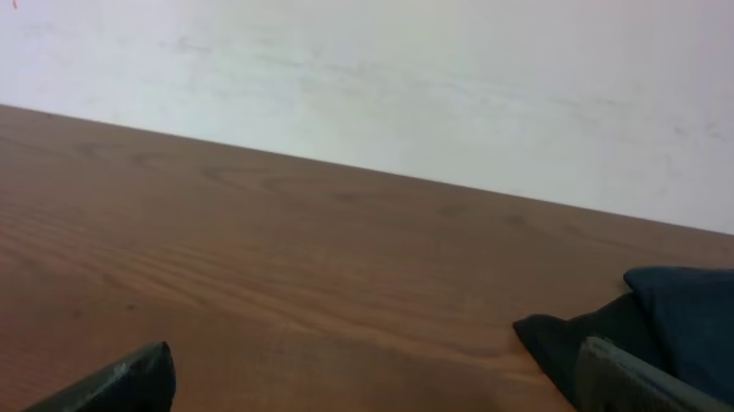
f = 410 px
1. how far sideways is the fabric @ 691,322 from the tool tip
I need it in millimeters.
276 millimeters to the right
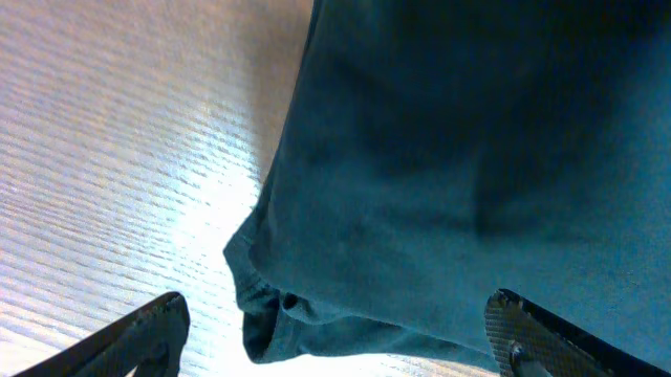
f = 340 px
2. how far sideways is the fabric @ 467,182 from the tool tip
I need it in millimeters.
49 millimeters to the right
